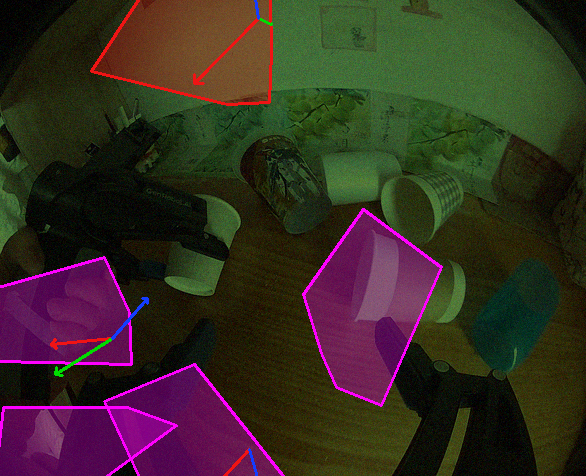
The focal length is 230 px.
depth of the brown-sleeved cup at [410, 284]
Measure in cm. 13.9
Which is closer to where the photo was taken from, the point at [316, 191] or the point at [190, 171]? point at [316, 191]
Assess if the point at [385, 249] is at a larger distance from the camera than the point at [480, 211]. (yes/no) No.
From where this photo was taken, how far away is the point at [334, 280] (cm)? 21.5
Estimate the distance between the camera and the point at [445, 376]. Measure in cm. 6.1
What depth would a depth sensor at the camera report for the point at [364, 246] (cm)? 18.4
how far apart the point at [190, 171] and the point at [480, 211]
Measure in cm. 48.9
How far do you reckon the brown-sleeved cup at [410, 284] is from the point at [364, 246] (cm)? 5.7
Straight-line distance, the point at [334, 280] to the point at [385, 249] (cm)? 7.9
